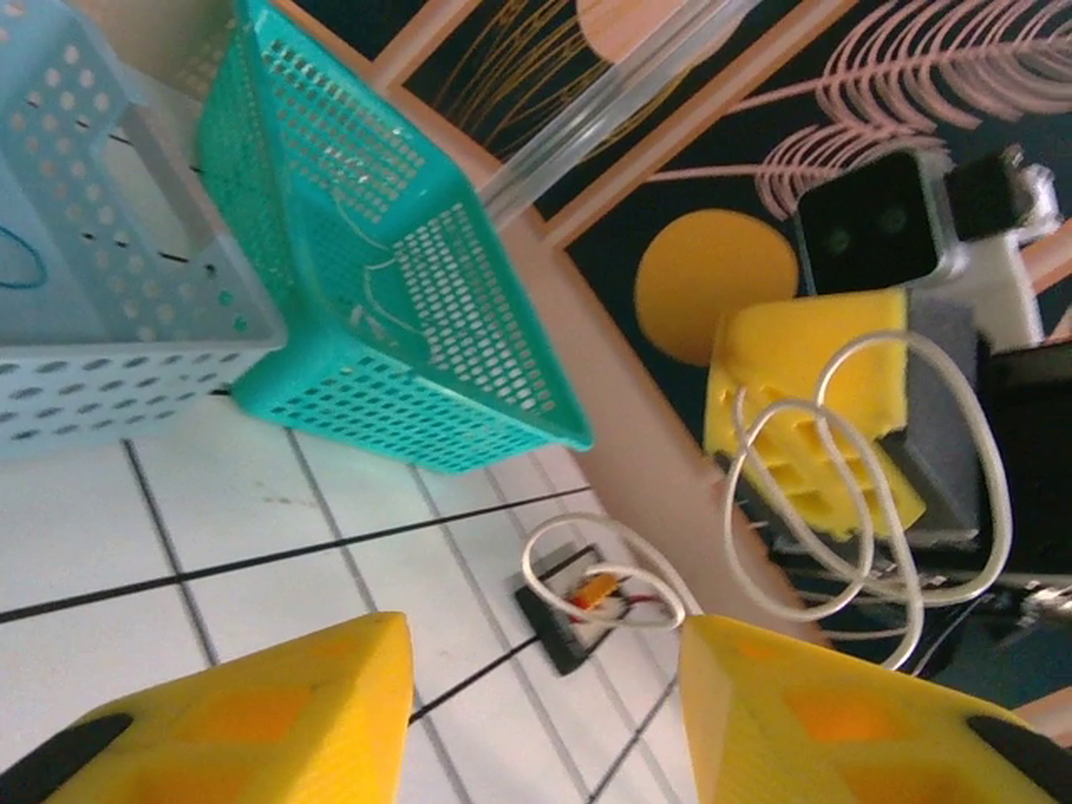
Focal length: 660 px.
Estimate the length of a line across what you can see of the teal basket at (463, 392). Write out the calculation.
Actual size ≈ 32.5 cm
Opposite edges: (233, 40), (440, 470)
Size in pixels = √((440 - 233)² + (470 - 40)²) = 477 px
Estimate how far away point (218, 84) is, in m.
0.466
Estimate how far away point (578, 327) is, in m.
0.816
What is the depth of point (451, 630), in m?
0.401
